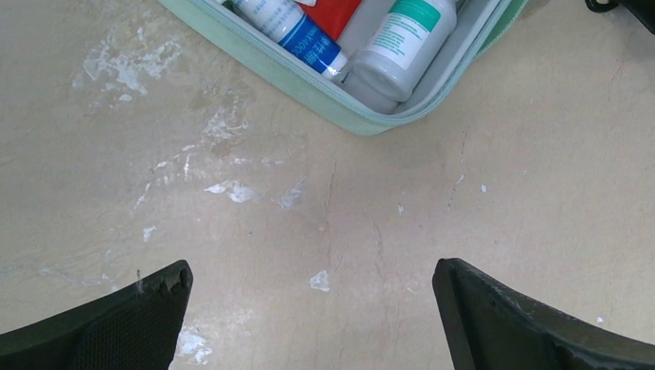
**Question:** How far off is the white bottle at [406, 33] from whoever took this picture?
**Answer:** 26.1 centimeters

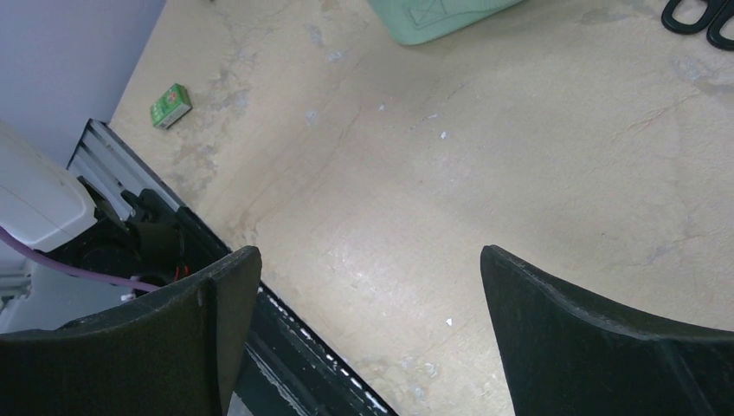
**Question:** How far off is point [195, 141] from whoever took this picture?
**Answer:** 48.6 centimeters

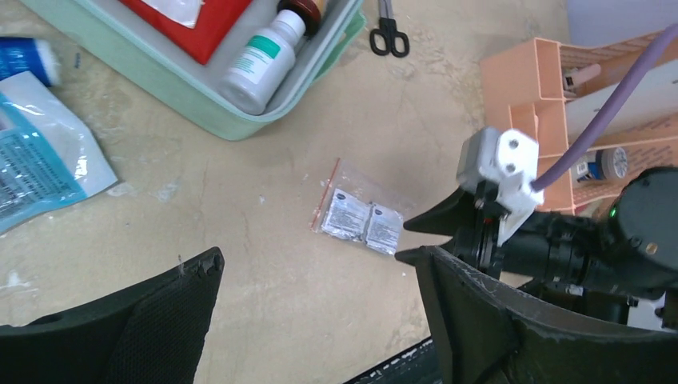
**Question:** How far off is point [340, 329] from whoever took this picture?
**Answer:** 39.3 centimeters

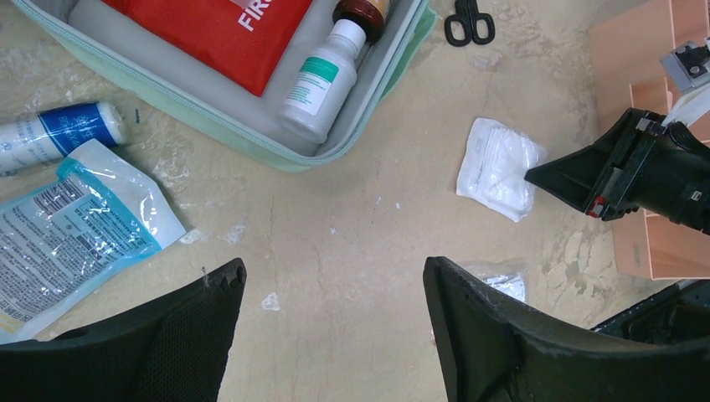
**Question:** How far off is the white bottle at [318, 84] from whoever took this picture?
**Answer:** 27.6 centimeters

